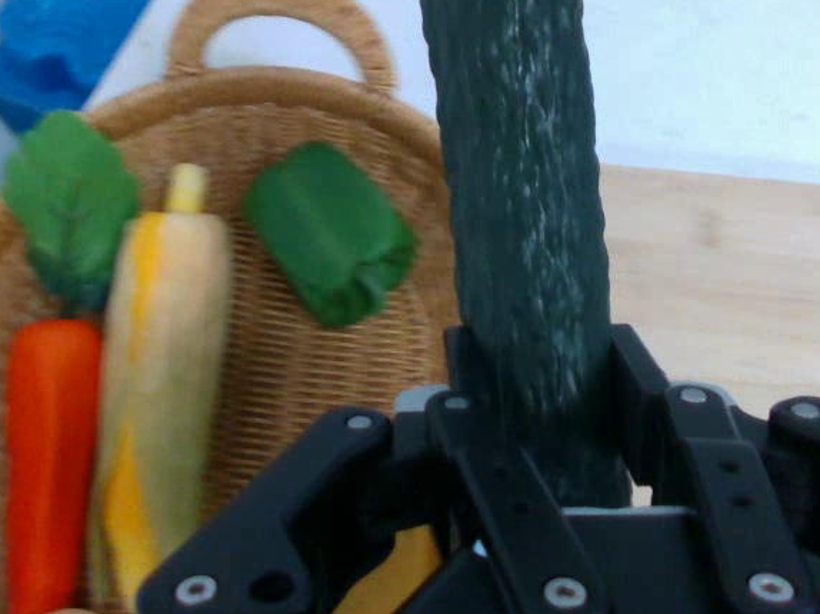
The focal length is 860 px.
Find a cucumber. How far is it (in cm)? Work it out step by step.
Position in the image: (523, 192)
Opposite edges: (451, 228), (601, 210)
Size in pixels = √((601 - 451)² + (228 - 210)²) = 151 px
Real size ≈ 3.1 cm
Distance = focal length · real size / size in pixels = 860 · 3.1 / 151 = 17.7 cm
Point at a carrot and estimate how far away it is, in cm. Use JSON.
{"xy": [47, 464], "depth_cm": 39.1}
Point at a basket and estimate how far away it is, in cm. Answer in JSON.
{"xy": [402, 162], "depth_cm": 43.6}
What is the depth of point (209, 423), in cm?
40.1
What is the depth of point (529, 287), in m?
0.170
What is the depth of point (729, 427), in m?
0.136
